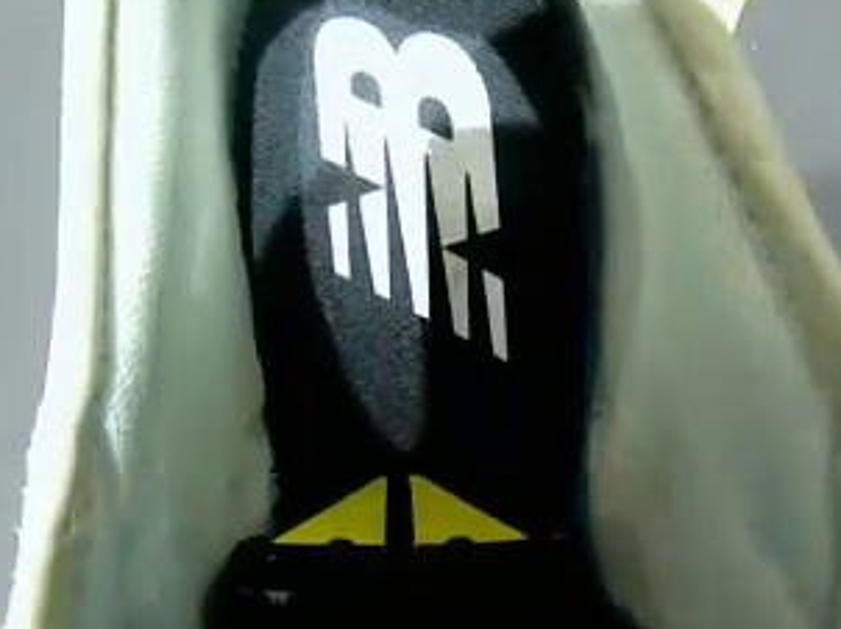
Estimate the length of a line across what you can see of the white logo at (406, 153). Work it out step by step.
Physical size ≈ 4.4 cm
Edges: (397, 51), (422, 314)
Size in pixels = sqrt((422 - 397)^2 + (314 - 51)^2) = 264 px
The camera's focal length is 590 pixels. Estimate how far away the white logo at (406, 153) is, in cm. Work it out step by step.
Depth = focal length * physical size / size in pixels = 590 * 4.4 / 264 = 9.8 cm
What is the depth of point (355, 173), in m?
0.096
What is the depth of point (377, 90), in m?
0.096
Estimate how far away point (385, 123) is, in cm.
9.6
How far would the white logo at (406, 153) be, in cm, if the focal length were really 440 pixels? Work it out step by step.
Depth = focal length * physical size / size in pixels = 440 * 4.4 / 264 = 7.3 cm
